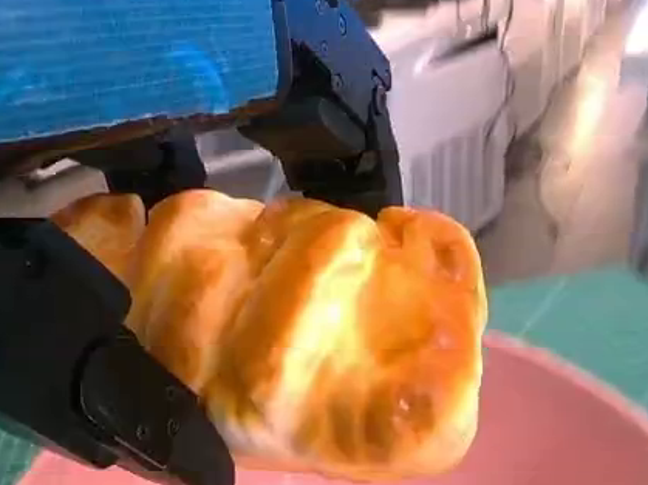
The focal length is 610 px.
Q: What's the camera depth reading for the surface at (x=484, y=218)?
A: About 1.74 meters from the camera.
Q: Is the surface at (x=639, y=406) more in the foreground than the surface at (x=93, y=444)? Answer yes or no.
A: No
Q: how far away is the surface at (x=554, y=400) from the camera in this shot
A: 0.21 meters or so.
